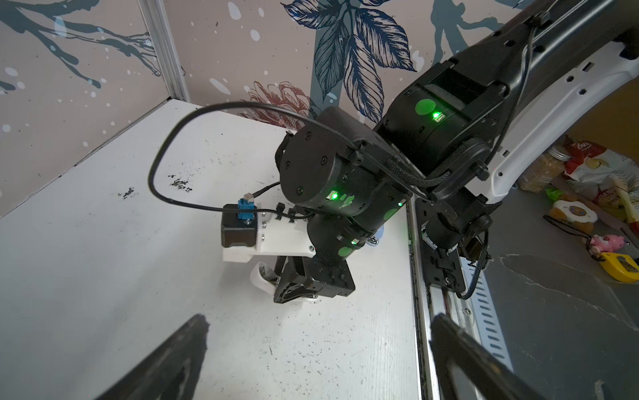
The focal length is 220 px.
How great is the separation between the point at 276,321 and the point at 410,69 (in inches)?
22.47

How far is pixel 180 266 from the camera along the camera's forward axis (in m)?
0.364

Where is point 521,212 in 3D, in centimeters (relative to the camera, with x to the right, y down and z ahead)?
(50.0, 4.0, 55.3)

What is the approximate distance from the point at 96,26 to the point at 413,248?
79.1 centimetres

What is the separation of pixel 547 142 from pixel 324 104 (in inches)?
19.19

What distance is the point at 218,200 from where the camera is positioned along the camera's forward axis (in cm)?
45.9

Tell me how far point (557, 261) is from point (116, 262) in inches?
32.57

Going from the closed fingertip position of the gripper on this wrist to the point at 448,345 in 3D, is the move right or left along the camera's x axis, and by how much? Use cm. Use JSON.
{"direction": "right", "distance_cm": 4.8}

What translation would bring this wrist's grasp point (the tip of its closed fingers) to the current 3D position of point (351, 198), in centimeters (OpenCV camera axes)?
(2.5, -4.9, 7.0)

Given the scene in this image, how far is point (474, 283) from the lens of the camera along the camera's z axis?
357mm

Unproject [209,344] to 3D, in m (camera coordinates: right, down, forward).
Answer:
(-0.147, 0.189, 0.303)

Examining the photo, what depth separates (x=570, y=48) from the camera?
6.33 inches

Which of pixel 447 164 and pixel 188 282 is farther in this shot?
pixel 188 282

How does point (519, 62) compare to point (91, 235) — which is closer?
point (519, 62)

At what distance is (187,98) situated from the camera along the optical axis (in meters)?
0.729

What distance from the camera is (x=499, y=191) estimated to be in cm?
31.7

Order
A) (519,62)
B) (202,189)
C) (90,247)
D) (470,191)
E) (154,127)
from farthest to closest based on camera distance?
(154,127) → (202,189) → (90,247) → (470,191) → (519,62)

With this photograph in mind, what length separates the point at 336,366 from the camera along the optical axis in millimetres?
307

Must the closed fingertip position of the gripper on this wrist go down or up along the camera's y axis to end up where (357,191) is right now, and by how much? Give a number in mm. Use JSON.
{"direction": "up", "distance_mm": 53}

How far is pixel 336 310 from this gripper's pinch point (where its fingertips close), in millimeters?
287

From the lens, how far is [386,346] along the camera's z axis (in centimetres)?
33.1

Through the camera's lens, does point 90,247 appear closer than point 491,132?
No

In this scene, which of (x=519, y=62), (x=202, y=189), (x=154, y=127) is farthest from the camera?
(x=154, y=127)

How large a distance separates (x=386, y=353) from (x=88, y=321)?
413 millimetres

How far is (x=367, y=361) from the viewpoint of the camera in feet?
1.036

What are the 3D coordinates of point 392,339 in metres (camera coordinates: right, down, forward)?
(0.112, 0.203, 0.338)

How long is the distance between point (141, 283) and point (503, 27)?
513mm
